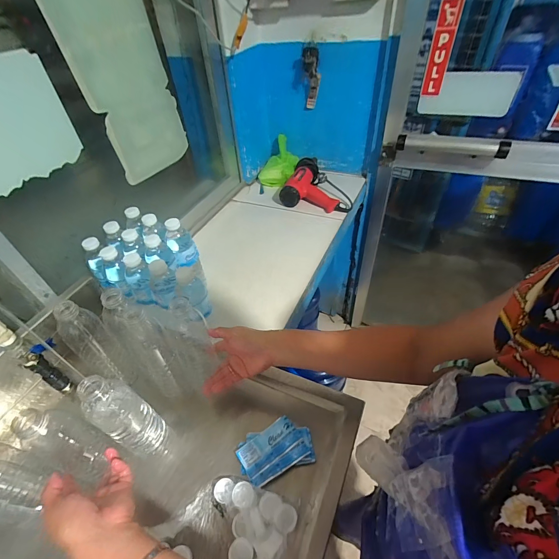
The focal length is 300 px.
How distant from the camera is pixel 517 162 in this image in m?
0.908

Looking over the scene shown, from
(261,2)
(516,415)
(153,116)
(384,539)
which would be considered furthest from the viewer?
(261,2)

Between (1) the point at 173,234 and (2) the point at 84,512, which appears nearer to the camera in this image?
(2) the point at 84,512

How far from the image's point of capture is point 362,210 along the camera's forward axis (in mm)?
1250

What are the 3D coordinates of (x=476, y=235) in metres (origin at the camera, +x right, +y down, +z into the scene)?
(1.288, -0.276, 2.033)

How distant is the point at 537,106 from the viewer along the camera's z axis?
147.9 cm

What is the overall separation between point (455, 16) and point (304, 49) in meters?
0.406

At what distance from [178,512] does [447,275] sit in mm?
2107

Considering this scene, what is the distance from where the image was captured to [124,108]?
704 millimetres

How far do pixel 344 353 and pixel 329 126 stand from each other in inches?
36.39

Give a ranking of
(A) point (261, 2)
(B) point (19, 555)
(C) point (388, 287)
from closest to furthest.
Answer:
(B) point (19, 555), (A) point (261, 2), (C) point (388, 287)

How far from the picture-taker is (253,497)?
15.80 inches

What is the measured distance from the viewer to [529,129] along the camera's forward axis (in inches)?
60.25

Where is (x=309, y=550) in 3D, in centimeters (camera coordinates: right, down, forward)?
(4.0, 36.2, 37.0)

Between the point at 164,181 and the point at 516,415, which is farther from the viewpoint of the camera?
the point at 164,181

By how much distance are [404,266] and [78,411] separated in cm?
192.1

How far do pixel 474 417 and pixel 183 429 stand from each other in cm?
46.4

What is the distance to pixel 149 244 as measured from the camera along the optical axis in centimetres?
60.9

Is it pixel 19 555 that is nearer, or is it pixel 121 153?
pixel 19 555

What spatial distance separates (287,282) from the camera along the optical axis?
3.521ft

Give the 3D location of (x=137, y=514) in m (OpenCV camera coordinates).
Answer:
(-0.201, 0.333, 0.392)

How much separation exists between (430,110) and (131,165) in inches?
33.15

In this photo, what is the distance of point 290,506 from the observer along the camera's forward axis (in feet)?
1.293
